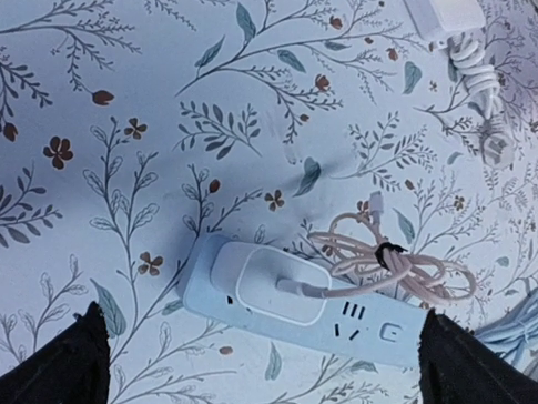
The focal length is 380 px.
**Question:** With x growing to the right, is centre_x minus the light-blue plastic power strip's x less than zero?
**Answer:** Yes.

**Question:** Would the NumPy slice img[:, img.shape[1] // 2:] include the light-blue plastic power strip?
**Answer:** Yes.

